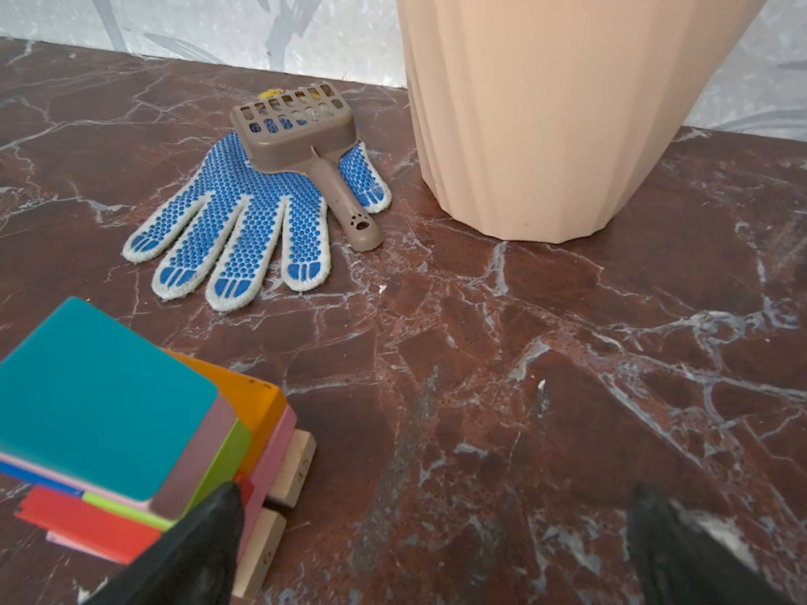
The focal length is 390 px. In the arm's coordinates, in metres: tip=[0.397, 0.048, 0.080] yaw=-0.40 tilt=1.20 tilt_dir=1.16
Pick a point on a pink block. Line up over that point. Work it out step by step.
Pink block: at (268, 464)
Going straight down, the gripper lands at: (422, 556)
Offset right in the picture ~ -0.059 m
Offset up in the picture ~ 0.024 m
Picture right, in the arm's axes = (cos(yaw), sin(yaw)) = (cos(-0.40), sin(-0.40)) = (0.921, -0.389)
Picture up, in the arm's axes = (-sin(yaw), cos(yaw)) = (0.389, 0.921)
Move = offset right * picture right + offset up * picture up = -0.059 * (0.921, -0.389) + 0.024 * (0.389, 0.921) = (-0.045, 0.045) m
Goal = tip + move = (0.397, 0.048) + (-0.045, 0.045) = (0.352, 0.093) m
Length of the move = sqrt((-0.045)**2 + 0.045**2) = 0.064 m
Lined up already (within 0.02 m)? 0.064 >= 0.02, so no
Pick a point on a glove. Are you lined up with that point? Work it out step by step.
Glove: at (238, 205)
Going straight down, the gripper lands at: (422, 556)
Offset right in the picture ~ -0.128 m
Offset up in the picture ~ 0.187 m
Picture right, in the arm's axes = (cos(yaw), sin(yaw)) = (cos(-0.40), sin(-0.40)) = (0.921, -0.389)
Picture up, in the arm's axes = (-sin(yaw), cos(yaw)) = (0.389, 0.921)
Move = offset right * picture right + offset up * picture up = -0.128 * (0.921, -0.389) + 0.187 * (0.389, 0.921) = (-0.045, 0.222) m
Goal = tip + move = (0.397, 0.048) + (-0.045, 0.222) = (0.352, 0.270) m
Length of the move = sqrt((-0.045)**2 + 0.222**2) = 0.227 m
Lined up (within 0.02 m)? 0.227 >= 0.02, so no
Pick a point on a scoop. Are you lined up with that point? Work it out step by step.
Scoop: at (299, 130)
Going straight down, the gripper lands at: (422, 556)
Offset right in the picture ~ -0.093 m
Offset up in the picture ~ 0.241 m
Picture right, in the arm's axes = (cos(yaw), sin(yaw)) = (cos(-0.40), sin(-0.40)) = (0.921, -0.389)
Picture up, in the arm's axes = (-sin(yaw), cos(yaw)) = (0.389, 0.921)
Move = offset right * picture right + offset up * picture up = -0.093 * (0.921, -0.389) + 0.241 * (0.389, 0.921) = (0.008, 0.258) m
Goal = tip + move = (0.397, 0.048) + (0.008, 0.258) = (0.405, 0.306) m
Length of the move = sqrt(0.008**2 + 0.258**2) = 0.258 m
Lined up (within 0.02 m)? 0.258 >= 0.02, so no
